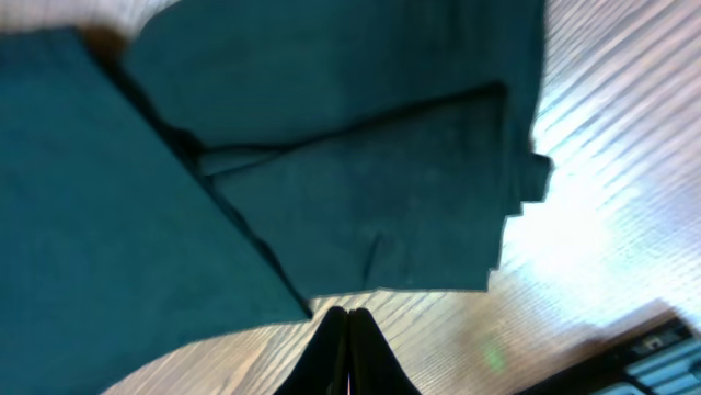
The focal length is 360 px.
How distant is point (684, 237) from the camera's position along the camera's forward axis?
215 millimetres

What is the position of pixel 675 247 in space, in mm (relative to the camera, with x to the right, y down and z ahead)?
(205, 32, 220)

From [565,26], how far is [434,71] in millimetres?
61

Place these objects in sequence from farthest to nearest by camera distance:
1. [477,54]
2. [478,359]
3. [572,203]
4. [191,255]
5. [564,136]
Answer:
[478,359] > [191,255] > [572,203] > [564,136] > [477,54]

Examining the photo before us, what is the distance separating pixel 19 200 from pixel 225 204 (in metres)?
0.126

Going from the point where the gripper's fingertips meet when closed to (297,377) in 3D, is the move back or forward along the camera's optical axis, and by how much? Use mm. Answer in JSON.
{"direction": "back", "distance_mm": 36}

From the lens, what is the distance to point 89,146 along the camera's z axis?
0.641 ft

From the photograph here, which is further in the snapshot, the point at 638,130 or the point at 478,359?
the point at 478,359

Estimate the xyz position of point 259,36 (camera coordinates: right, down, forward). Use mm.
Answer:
(-40, -73, 162)

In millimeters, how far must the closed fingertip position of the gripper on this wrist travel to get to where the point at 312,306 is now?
188

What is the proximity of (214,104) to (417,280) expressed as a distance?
0.167 meters

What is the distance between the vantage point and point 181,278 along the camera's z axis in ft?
0.829

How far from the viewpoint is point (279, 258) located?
0.786 feet

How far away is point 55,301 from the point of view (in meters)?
0.262

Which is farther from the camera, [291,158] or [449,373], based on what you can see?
[449,373]

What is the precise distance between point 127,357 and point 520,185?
333 mm

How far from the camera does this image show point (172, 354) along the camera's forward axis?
0.321 meters

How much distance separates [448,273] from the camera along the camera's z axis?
237 mm

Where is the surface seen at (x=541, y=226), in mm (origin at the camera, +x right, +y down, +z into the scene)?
(120, 19, 218)

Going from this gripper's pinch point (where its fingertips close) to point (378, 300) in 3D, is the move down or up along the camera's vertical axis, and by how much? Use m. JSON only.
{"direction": "down", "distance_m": 0.042}

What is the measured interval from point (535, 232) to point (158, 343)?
30.1cm

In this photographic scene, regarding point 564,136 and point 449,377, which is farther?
point 449,377

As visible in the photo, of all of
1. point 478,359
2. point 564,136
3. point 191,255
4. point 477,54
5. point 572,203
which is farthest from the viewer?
point 478,359

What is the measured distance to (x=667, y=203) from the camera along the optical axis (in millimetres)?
204

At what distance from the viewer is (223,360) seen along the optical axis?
320mm

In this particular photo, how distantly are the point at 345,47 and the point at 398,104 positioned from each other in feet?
0.123

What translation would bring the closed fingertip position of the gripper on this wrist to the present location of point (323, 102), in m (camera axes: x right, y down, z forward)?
(-0.012, -0.081, 0.082)
